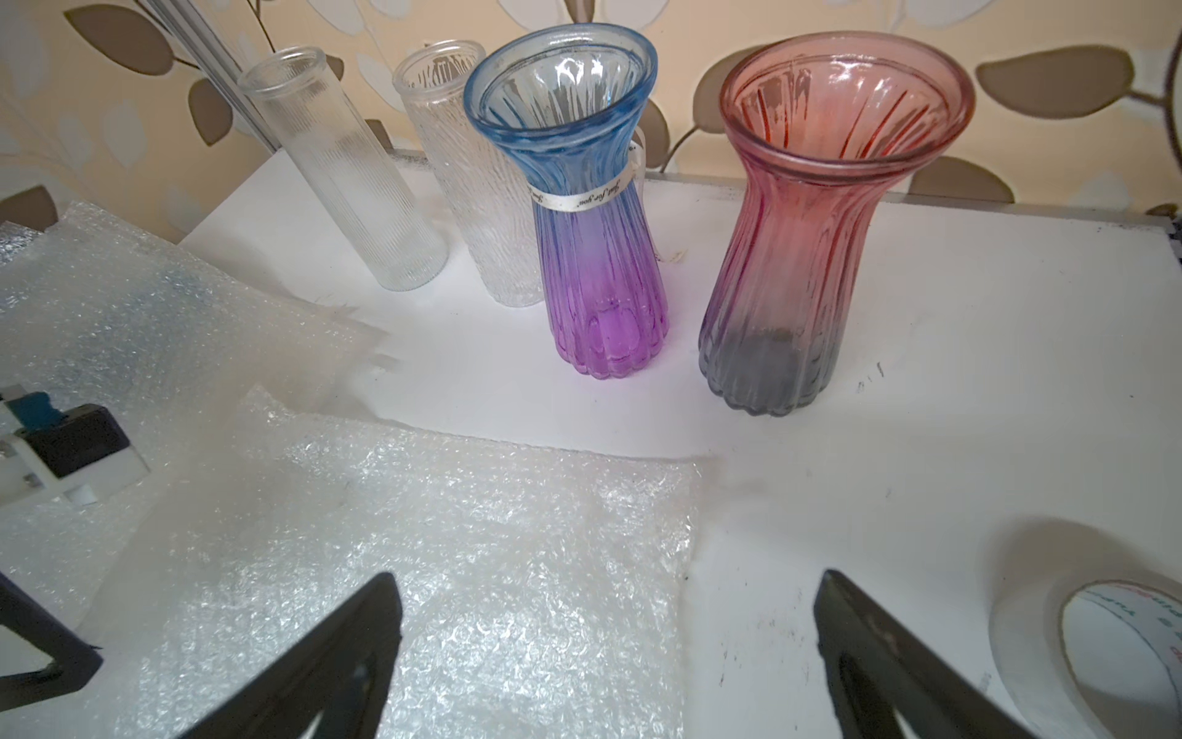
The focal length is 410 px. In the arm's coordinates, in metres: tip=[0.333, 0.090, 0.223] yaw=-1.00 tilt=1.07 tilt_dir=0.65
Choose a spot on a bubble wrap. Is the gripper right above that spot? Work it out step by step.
Bubble wrap: at (531, 545)
Where the gripper would land: (643, 643)
Offset right in the picture: about -0.079 m
Offset up in the picture: about 0.057 m
Picture right, in the arm's axes = (cos(yaw), sin(yaw)) = (cos(-1.00), sin(-1.00)) = (0.540, -0.841)
Picture up, in the arm's axes = (-sin(yaw), cos(yaw)) = (0.841, 0.540)
Move = offset right * picture right + offset up * picture up = -0.079 * (0.540, -0.841) + 0.057 * (0.841, 0.540) = (0.005, 0.097) m
New position = tip + move = (0.333, 0.090) + (0.005, 0.097) = (0.338, 0.187) m
Length of the move = sqrt(0.005^2 + 0.097^2) = 0.097 m
Lined up (within 0.02 m)? 0.097 >= 0.02, so no
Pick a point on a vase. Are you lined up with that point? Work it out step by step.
Vase: at (843, 109)
Where the gripper would land: (643, 643)
Offset right in the picture: about 0.121 m
Offset up in the picture: about 0.207 m
Picture right, in the arm's axes = (cos(yaw), sin(yaw)) = (cos(-1.00), sin(-1.00)) = (0.540, -0.841)
Picture up, in the arm's axes = (-sin(yaw), cos(yaw)) = (0.841, 0.540)
Move = offset right * picture right + offset up * picture up = 0.121 * (0.540, -0.841) + 0.207 * (0.841, 0.540) = (0.239, 0.010) m
New position = tip + move = (0.333, 0.090) + (0.239, 0.010) = (0.572, 0.100) m
Length of the move = sqrt(0.239^2 + 0.010^2) = 0.239 m
Lined up (within 0.02 m)? 0.239 >= 0.02, so no
